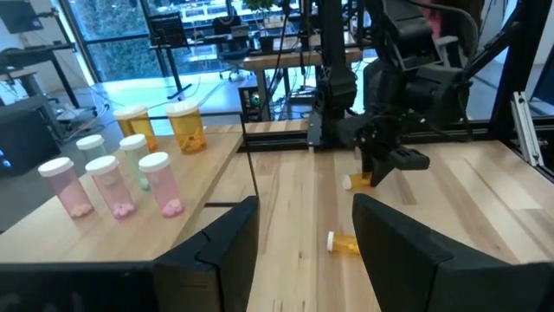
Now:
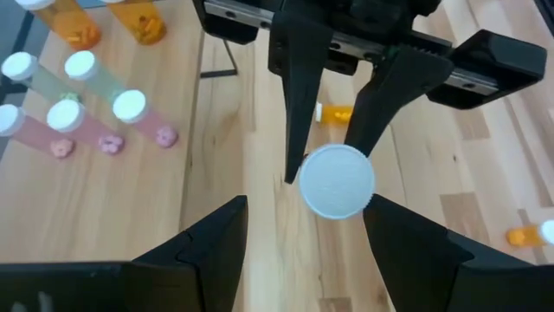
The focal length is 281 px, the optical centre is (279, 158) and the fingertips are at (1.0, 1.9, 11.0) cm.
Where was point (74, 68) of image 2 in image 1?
[126, 141]
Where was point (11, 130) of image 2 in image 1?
[55, 171]
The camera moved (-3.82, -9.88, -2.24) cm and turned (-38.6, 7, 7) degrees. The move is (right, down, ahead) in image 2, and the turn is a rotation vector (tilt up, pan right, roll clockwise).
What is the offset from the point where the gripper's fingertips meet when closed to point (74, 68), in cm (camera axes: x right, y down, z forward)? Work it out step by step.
In image 1: (126, 141)
Lens distortion: small
Without the rotation = (126, 141) rotated by (38.6, -7, -7) degrees = (0, -75)
Disparity in y = -75 - 68 = -143 px
Pixels from centre = -75 - 158 = -233 px
Depth = (focal length · move down - pixels from centre · move ahead) / disparity = (281 · (-9.88) - (-233) · (-2.24)) / (-143) = (-2776.28 - 521.92) / (-143) = -3298.2 / (-143) = 23.1 cm
Right of the camera ≈ -17.1 cm
Down from the camera ≈ -7.5 cm
From the fingertips = (right, down, depth) - fingertips = (-17.1, -7.5, 23.1) - (1.0, 1.9, 11.0) = (-18.1, -9.4, 12.1) cm
Between the fingers? no
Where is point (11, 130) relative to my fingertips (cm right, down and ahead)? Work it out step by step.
In image 1: (55, 171)
Lens distortion: small
Without the rotation = (55, 171) rotated by (38.6, -7, -7) degrees = (-73, -14)
Disparity in y = -14 - 130 = -144 px
Pixels from centre = -14 - 158 = -172 px
Depth = (focal length · move down - pixels from centre · move ahead) / disparity = (281 · (-9.88) - (-172) · (-2.24)) / (-144) = (-2776.28 - 385.28) / (-144) = -3161.56 / (-144) = 22.0 cm
Right of the camera ≈ -21.3 cm
Down from the camera ≈ -2.2 cm
From the fingertips = (right, down, depth) - fingertips = (-21.3, -2.2, 22.0) - (1.0, 1.9, 11.0) = (-22.3, -4.1, 11.0) cm
Between the fingers? no
